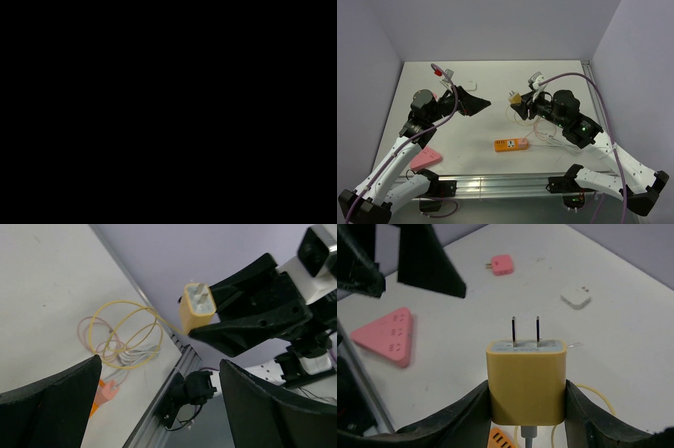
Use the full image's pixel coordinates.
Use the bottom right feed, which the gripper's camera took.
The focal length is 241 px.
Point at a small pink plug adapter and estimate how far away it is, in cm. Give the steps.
Position in the image: (501, 264)
Opposite edges: (485, 266), (512, 263)
Size in pixels = sqrt((512 - 485)^2 + (266 - 263)^2) = 27 px
Real size: about 7.9 cm
Depth = focal length * real size / size in pixels = 241 * 7.9 / 27 = 70.5 cm
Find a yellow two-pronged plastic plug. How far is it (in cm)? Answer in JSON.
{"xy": [527, 384], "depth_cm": 12.2}
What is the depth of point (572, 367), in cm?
51.5
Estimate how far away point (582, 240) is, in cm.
72.0
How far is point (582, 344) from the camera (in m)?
0.542
